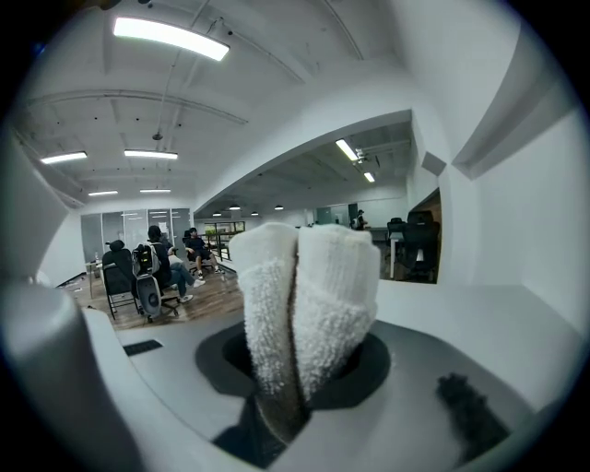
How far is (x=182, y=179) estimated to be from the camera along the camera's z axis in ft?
16.137

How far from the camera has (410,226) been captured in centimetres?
149.1

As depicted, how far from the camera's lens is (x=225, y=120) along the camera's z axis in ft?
7.888

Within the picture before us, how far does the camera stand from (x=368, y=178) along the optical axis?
4.976m

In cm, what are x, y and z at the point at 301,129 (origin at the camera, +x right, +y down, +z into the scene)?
(6.0, -150.2, 164.2)

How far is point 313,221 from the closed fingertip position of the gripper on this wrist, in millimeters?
5289

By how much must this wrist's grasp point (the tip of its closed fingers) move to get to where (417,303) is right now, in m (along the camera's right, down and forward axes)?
(0.387, 0.157, 0.230)

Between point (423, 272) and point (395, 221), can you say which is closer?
point (423, 272)

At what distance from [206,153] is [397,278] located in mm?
6020

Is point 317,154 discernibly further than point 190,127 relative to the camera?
Yes

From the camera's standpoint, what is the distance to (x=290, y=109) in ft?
5.642

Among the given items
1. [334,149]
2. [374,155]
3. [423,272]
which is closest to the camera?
[423,272]

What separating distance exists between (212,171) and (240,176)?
2.040m

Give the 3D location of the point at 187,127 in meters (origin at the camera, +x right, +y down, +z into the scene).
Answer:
(-2.660, -2.668, 2.300)

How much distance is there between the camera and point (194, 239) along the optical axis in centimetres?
335.2

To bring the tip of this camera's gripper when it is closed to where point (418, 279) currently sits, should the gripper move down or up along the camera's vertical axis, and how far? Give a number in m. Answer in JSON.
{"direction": "down", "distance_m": 0.655}

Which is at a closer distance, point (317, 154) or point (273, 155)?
point (273, 155)

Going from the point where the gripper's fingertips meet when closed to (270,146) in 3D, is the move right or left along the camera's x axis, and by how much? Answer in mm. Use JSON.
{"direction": "left", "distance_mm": 443}

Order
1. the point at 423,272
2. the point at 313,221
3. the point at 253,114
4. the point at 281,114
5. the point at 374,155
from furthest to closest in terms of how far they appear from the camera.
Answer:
the point at 313,221, the point at 374,155, the point at 253,114, the point at 281,114, the point at 423,272

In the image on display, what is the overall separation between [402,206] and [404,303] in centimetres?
558.8

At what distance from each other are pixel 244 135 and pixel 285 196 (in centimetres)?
308.6

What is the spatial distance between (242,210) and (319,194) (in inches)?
132.79

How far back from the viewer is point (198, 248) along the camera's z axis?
10.956 ft

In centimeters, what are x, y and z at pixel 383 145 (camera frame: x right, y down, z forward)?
(191.6, -208.0, 249.0)

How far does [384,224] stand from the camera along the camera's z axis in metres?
4.904

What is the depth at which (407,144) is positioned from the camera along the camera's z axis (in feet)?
7.496

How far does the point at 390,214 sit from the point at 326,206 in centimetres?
252.8
